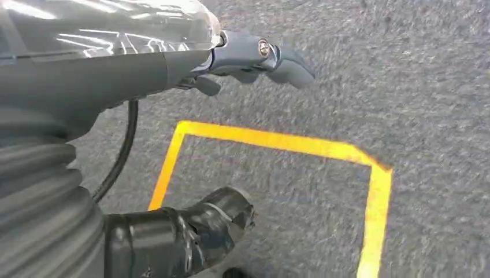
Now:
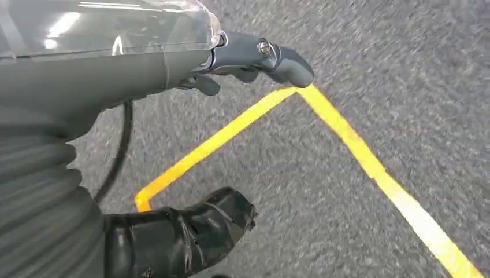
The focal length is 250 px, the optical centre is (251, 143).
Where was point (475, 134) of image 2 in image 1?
out of view
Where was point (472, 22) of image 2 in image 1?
out of view
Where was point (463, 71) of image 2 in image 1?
out of view
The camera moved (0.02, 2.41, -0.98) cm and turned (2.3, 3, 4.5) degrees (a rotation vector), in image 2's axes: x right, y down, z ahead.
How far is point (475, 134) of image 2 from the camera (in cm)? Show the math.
Match in image 1: out of view, so can't triangulate
Estimated depth ≈ 14.9 cm
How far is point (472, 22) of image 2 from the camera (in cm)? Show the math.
Match in image 1: out of view, so can't triangulate
Estimated depth ≈ 15.7 cm
